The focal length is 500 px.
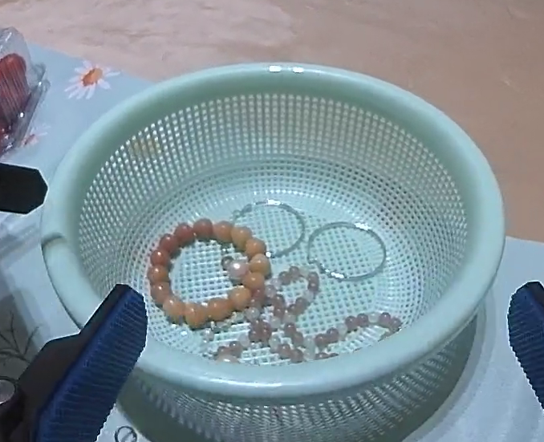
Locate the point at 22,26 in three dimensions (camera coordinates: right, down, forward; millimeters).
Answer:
(-345, -250, 573)

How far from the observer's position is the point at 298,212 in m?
0.307

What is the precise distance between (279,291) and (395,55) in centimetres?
30.1

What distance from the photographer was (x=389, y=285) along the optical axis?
26.8 cm

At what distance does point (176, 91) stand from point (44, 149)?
0.481ft

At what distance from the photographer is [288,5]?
556mm

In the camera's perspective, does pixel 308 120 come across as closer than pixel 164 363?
No

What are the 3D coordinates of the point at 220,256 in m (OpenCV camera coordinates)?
(-0.030, 0.020, 0.284)

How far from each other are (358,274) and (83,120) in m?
0.252

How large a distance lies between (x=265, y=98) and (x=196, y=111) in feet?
0.143

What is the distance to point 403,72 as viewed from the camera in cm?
43.2

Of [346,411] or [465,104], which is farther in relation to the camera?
[465,104]

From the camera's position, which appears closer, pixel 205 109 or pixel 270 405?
pixel 270 405

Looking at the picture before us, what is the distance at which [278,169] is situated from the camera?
32.2 cm

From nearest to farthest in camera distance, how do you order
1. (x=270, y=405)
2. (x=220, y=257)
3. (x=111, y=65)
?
1. (x=270, y=405)
2. (x=220, y=257)
3. (x=111, y=65)

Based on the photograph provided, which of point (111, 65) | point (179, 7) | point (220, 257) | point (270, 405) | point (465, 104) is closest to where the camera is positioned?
point (270, 405)

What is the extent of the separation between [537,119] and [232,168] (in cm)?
26.6

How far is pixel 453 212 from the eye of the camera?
235 mm

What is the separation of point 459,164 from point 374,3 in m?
0.417

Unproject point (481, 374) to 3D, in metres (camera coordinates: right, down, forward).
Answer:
(0.100, 0.078, 0.219)

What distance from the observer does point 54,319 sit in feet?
0.837

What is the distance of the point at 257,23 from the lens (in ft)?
1.673

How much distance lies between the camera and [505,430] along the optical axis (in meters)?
0.197
